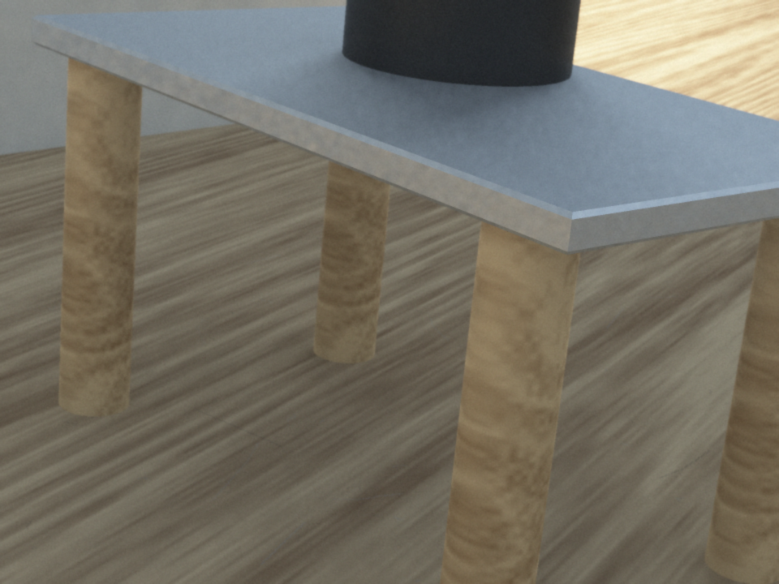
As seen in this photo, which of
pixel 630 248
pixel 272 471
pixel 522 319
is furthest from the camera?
pixel 630 248

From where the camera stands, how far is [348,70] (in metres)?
0.390

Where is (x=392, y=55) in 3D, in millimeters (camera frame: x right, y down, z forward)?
(1, -58, 389)

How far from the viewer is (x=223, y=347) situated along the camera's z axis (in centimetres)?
50.1

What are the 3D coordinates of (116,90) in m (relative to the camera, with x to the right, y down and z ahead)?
(-0.071, -0.052, 0.413)

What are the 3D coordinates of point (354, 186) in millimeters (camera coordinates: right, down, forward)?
(-11, -32, 479)

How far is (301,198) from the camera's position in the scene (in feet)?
2.219

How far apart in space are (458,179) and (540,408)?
0.047 metres

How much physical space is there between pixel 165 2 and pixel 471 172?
18.53 inches

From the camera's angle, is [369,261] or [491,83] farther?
[369,261]

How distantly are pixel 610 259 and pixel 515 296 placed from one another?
339 mm

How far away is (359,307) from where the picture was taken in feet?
1.615

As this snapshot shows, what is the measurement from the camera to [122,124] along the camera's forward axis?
417mm

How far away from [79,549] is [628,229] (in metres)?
0.156

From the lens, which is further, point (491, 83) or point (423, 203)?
point (423, 203)

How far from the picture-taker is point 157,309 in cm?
52.8

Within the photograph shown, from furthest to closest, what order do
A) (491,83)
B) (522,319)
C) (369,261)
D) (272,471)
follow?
(369,261)
(272,471)
(491,83)
(522,319)

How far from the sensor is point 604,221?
28.7 centimetres

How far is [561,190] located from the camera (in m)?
0.296

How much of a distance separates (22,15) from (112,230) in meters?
0.294

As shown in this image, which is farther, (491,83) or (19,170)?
(19,170)

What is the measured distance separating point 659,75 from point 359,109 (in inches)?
28.61

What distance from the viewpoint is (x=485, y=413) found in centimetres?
30.8
